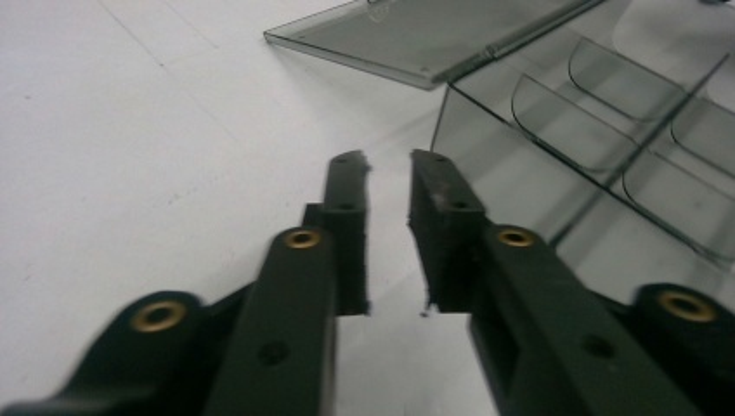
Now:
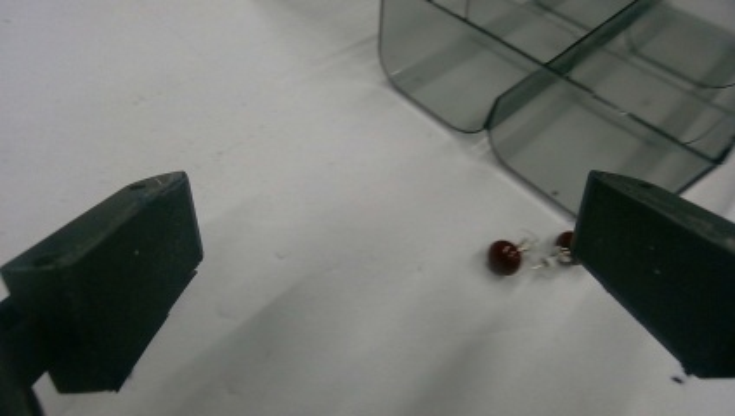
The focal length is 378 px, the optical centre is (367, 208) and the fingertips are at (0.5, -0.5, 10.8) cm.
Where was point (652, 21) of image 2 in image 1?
[691, 111]
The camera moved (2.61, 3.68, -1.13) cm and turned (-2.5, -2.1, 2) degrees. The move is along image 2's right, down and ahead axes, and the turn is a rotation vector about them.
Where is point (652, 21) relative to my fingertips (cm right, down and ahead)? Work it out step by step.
In image 1: (691, 111)
Lens distortion: small
Without the rotation = (691, 111) rotated by (2.5, 2.1, -2) degrees = (716, 78)
Shift in x = 716 - 652 = 64 px
Pixels from centre = 716 - 367 = 349 px
Depth = (focal length × move right - pixels from centre × move ahead) / shift = (378 × 2.61 - 349 × (-1.13)) / 64 = (986.58 - (-394.37)) / 64 = 1380.95 / 64 = 21.6 cm
Right of the camera ≈ 16.5 cm
Down from the camera ≈ -10.8 cm
From the fingertips = (right, down, depth) - fingertips = (16.5, -10.8, 21.6) - (0.5, -0.5, 10.8) = (16.0, -10.3, 10.8) cm
Would the fingertips close on that exact spot? no
